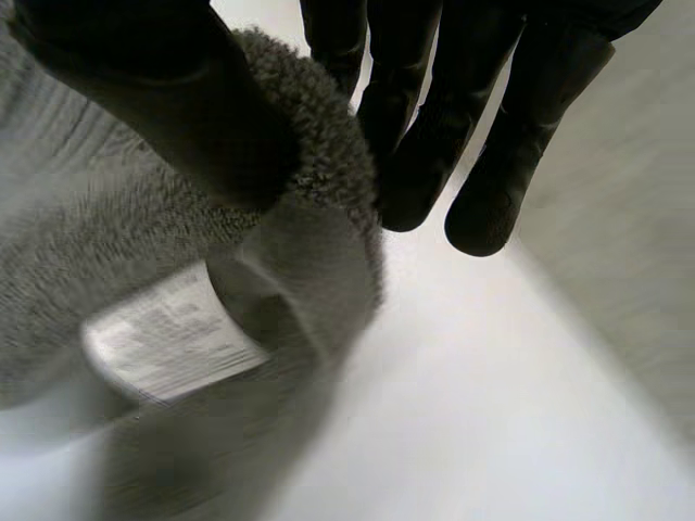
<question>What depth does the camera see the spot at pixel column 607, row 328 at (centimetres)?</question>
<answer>About 54.5 centimetres from the camera.</answer>
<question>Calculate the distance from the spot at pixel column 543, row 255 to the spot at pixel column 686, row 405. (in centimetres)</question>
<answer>Around 23.8 centimetres.</answer>
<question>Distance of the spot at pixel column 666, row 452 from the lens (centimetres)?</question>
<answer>I'd say 52.8 centimetres.</answer>
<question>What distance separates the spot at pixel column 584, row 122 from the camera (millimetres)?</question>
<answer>It's 518 millimetres away.</answer>
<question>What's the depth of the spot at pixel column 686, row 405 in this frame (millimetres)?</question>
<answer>The camera is 506 millimetres from the spot at pixel column 686, row 405.</answer>
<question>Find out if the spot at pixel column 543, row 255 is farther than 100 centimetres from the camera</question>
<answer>no</answer>
